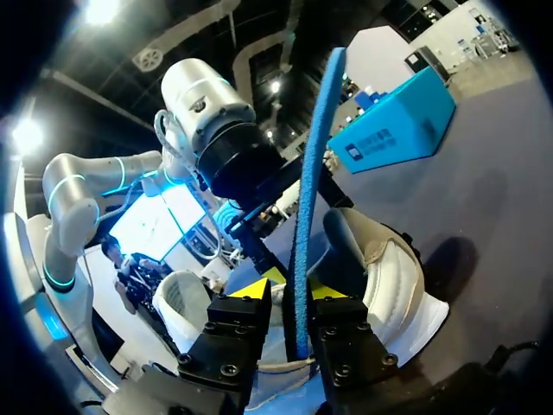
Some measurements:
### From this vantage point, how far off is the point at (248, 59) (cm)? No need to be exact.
Around 411 cm.

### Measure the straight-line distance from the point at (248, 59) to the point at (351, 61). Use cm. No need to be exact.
Estimated: 340 cm.

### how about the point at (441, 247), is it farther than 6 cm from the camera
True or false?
True

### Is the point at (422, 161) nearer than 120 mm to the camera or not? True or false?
False

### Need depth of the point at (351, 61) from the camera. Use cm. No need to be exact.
About 430 cm.

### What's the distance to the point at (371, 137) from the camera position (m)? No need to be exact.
Approximately 0.39 m.

